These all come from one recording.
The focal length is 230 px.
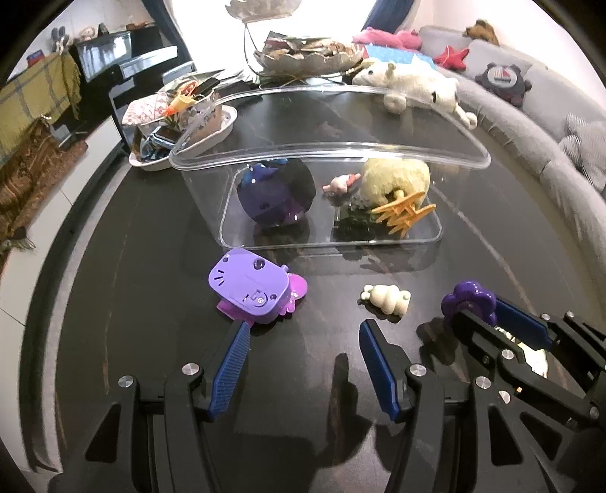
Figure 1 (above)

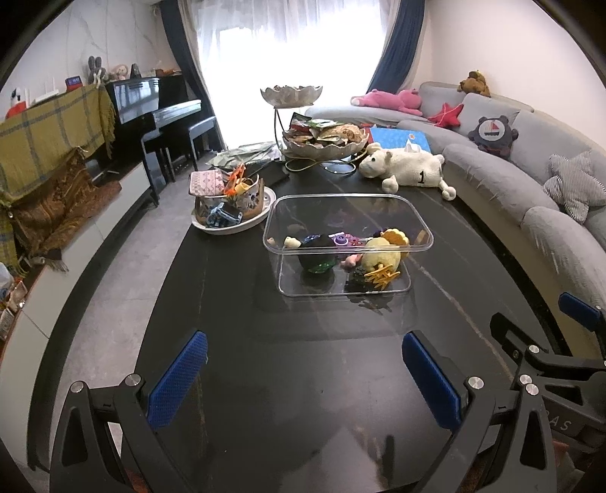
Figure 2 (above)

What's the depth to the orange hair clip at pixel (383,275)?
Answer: approx. 326 mm
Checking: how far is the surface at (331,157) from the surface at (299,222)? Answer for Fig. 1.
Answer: approx. 59 mm
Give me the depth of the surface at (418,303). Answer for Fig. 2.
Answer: approx. 327 mm
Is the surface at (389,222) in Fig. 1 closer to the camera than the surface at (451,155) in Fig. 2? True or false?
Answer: true
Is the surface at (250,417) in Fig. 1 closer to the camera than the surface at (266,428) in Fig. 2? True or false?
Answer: true
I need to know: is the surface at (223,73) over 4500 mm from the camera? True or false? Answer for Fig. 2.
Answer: false
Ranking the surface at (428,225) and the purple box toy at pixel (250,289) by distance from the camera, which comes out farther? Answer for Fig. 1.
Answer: the surface at (428,225)
